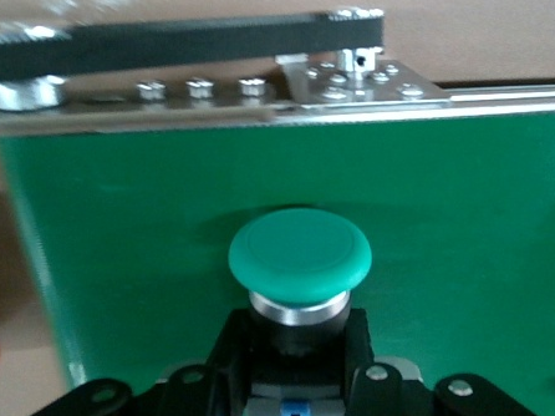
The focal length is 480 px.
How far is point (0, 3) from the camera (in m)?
0.18
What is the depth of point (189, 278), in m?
0.16
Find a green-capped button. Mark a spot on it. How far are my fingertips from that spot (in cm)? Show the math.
Where the fingertips would meet: pixel (298, 337), depth ≈ 16.4 cm
Green-capped button: pixel (298, 255), depth ≈ 13.3 cm
Ahead = object depth − fingertip depth = 13.3 − 16.4 = -3.1 cm
Right of the fingertips ≈ 0.2 cm
Down from the fingertips ≈ -3.5 cm
Distance = √(ahead² + right² + down²) = √((-3.1)² + 0.2² + (-3.5)²) = 4.7 cm
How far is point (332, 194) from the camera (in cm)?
15.2
